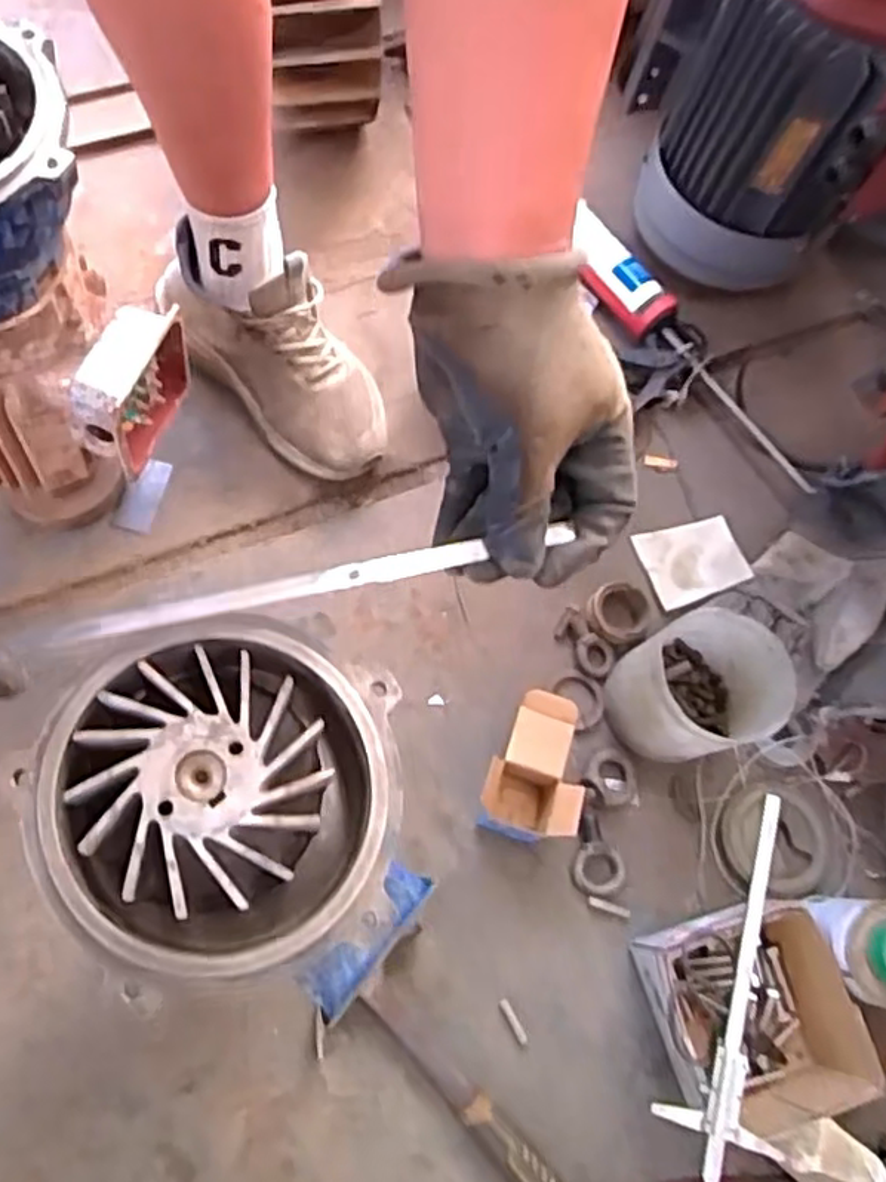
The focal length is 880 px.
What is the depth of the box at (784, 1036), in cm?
73.8
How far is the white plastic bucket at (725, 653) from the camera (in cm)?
79.8
